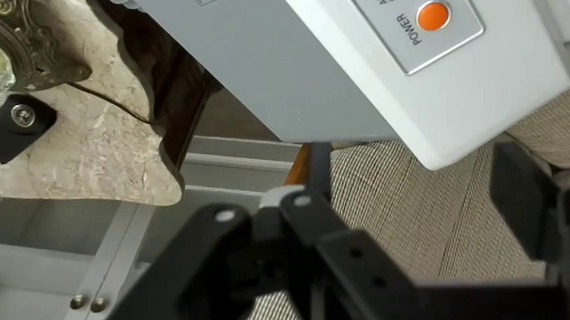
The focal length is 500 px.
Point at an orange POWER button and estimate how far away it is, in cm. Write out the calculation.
Position in the image: (433, 15)
Edges: (418, 23), (448, 8)
Size in pixels = √((448 - 418)² + (23 - 8)²) = 34 px
Physical size ≈ 1.6 cm
Depth = focal length · physical size / size in pixels = 500 · 1.6 / 34 = 23.5 cm
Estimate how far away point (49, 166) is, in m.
0.828
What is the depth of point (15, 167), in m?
0.842
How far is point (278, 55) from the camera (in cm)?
30.8
